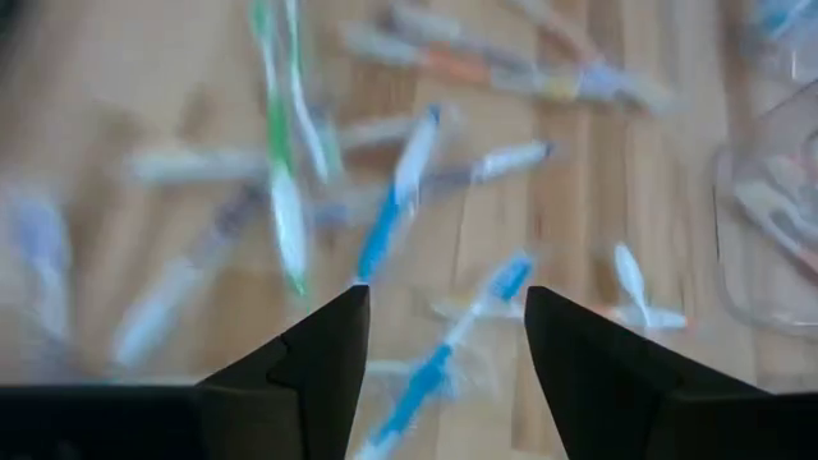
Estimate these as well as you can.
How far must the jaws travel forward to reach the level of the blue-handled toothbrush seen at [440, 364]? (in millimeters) 100
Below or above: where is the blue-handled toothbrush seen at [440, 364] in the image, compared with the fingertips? below
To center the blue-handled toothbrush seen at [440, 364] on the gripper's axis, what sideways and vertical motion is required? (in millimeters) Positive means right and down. [7, 99]
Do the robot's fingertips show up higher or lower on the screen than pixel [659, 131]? lower
